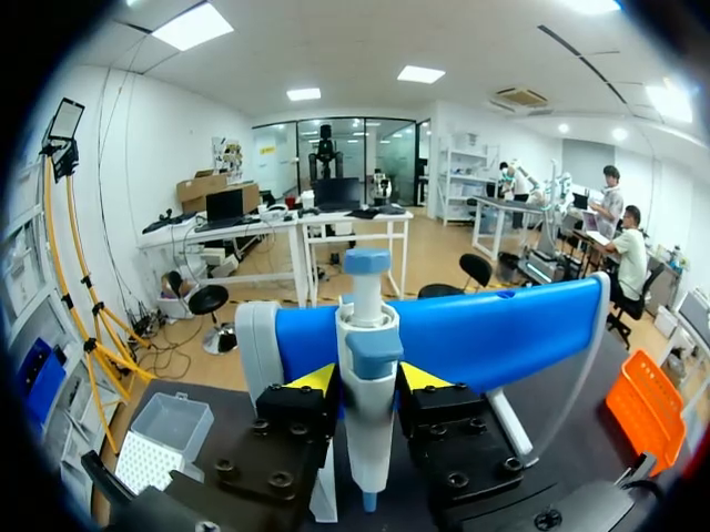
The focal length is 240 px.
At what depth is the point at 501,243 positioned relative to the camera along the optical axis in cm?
336.5

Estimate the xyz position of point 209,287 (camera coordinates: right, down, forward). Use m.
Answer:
(-1.137, 0.073, 1.428)

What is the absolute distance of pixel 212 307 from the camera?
1.258 m

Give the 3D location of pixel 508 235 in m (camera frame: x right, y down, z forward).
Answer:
(2.576, -0.763, 3.684)

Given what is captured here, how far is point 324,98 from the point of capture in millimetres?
3732

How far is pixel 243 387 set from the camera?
1145 millimetres

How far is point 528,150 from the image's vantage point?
12.500 ft

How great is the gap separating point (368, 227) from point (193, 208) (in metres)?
2.652

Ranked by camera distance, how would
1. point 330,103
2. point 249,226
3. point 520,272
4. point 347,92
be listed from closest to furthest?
point 249,226
point 520,272
point 347,92
point 330,103

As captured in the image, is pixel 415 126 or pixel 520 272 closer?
pixel 520 272

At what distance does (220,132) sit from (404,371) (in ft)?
15.136

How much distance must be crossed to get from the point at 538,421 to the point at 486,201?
9.674ft

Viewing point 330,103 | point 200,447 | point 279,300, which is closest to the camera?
point 200,447

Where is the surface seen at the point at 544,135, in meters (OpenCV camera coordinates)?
(4.222, -3.381, 3.627)

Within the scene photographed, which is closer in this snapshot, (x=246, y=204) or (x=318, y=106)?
(x=246, y=204)

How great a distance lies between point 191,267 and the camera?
78.92 inches

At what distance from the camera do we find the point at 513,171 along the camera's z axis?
2.016m

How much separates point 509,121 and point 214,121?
5717 millimetres

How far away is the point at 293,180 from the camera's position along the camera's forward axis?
511.1 centimetres

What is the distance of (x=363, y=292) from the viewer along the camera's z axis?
87mm

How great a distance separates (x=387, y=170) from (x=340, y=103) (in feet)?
6.620

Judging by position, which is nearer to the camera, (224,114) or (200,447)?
(200,447)

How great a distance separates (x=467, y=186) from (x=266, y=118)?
4.717 m
